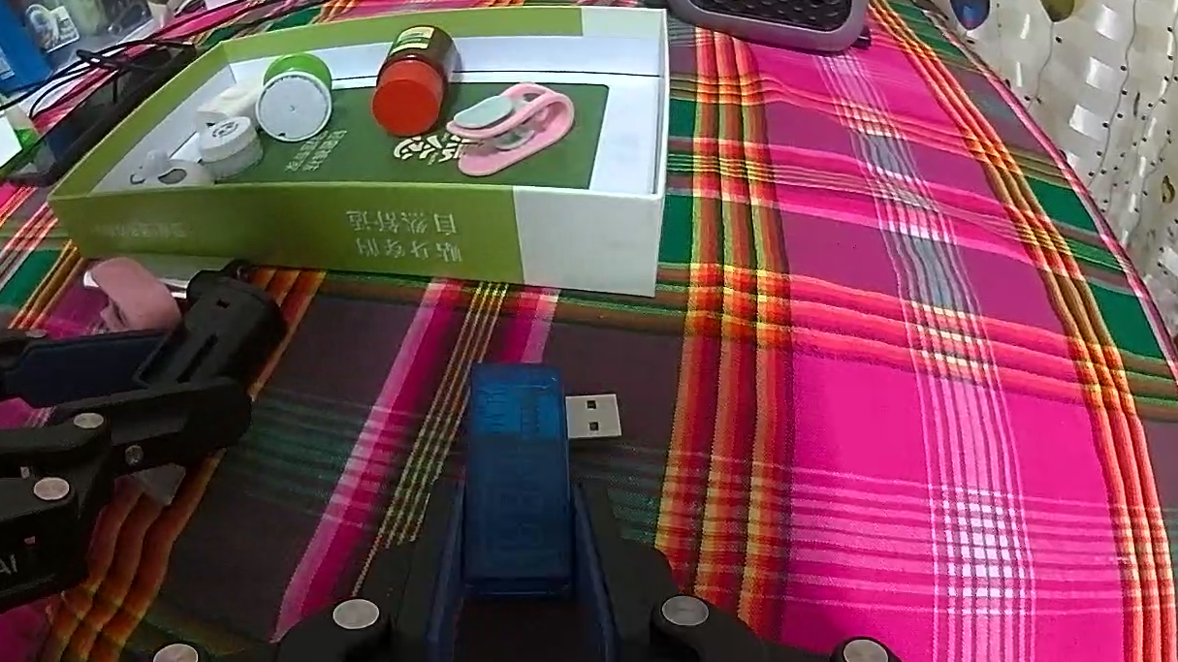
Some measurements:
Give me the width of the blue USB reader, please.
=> Around 0.021m, I'd say.
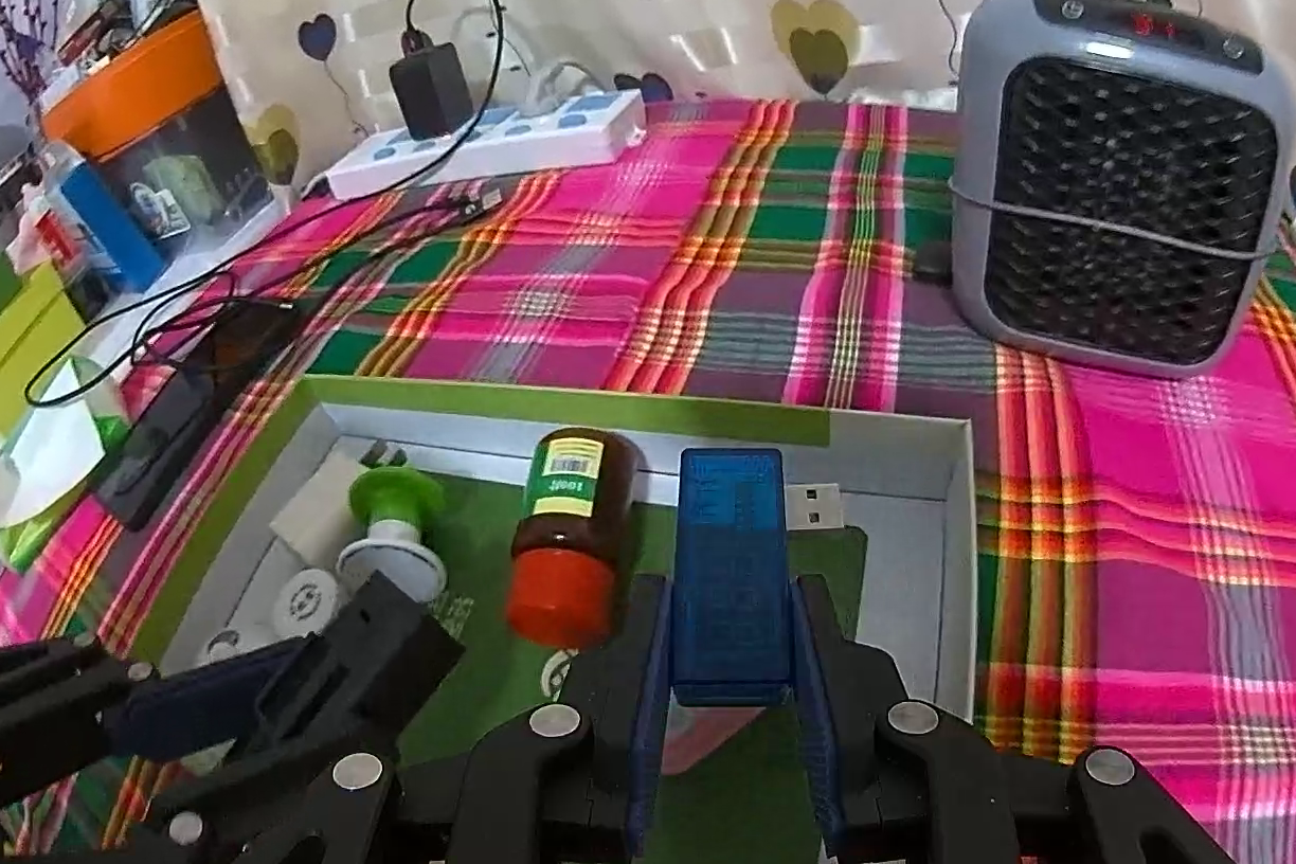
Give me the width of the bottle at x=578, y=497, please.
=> Around 0.028m, I'd say.
